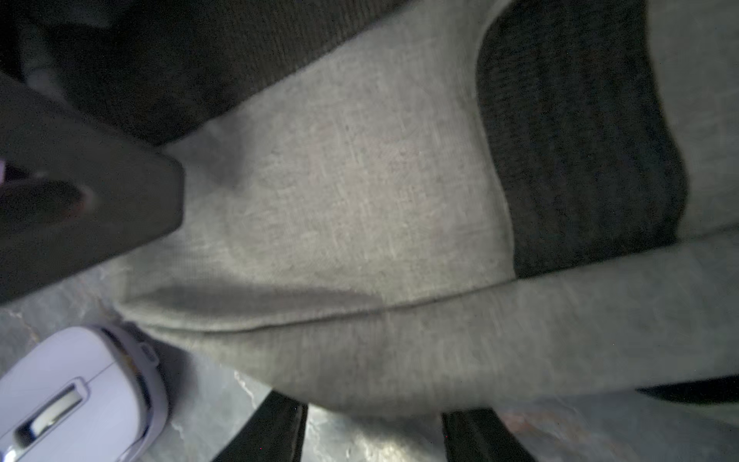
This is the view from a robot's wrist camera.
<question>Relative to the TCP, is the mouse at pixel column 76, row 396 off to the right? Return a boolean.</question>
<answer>false</answer>
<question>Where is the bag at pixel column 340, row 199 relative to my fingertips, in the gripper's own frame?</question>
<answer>left: 9 millimeters, up: 60 millimeters, forward: 11 millimeters</answer>
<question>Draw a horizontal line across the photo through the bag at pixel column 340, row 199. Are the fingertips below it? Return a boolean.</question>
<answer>true</answer>
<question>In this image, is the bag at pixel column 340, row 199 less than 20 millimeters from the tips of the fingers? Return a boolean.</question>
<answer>false</answer>
